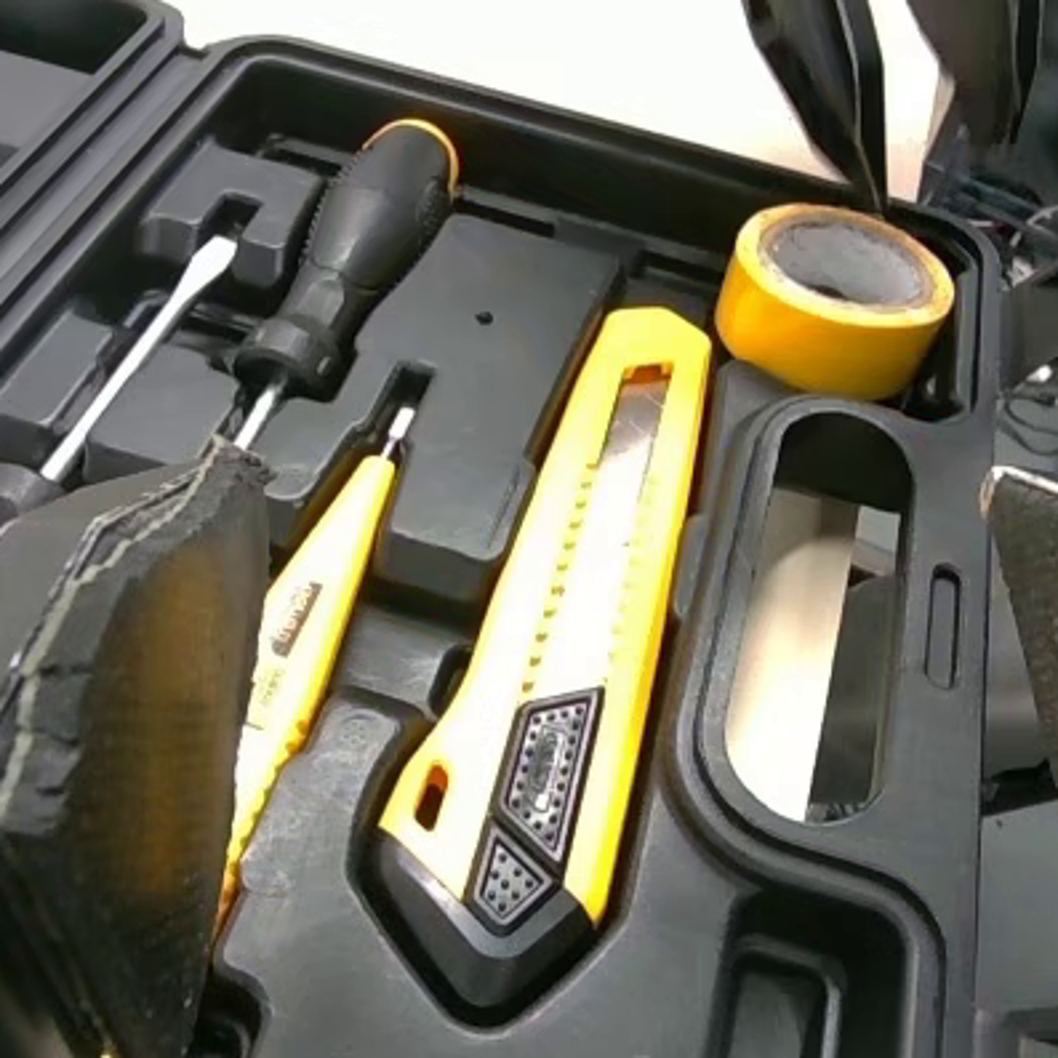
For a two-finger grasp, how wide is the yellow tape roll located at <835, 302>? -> 0.043 meters
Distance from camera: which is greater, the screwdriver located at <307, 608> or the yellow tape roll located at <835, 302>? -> the yellow tape roll
